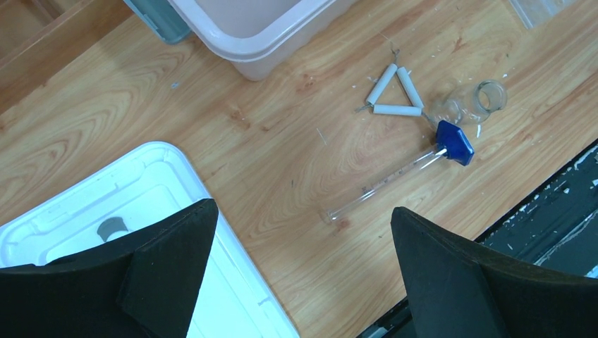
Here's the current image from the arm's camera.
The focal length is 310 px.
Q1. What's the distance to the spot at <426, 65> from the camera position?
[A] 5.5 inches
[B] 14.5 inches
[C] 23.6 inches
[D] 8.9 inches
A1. [B] 14.5 inches

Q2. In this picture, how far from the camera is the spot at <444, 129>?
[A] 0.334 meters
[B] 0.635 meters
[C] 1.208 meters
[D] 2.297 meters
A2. [A] 0.334 meters

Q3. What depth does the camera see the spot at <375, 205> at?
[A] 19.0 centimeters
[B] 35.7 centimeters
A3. [B] 35.7 centimeters

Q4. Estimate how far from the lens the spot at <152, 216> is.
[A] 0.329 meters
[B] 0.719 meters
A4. [A] 0.329 meters

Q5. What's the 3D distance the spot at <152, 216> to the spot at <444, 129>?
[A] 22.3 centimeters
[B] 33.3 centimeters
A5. [B] 33.3 centimeters

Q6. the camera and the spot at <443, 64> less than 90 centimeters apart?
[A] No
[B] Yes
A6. [B] Yes

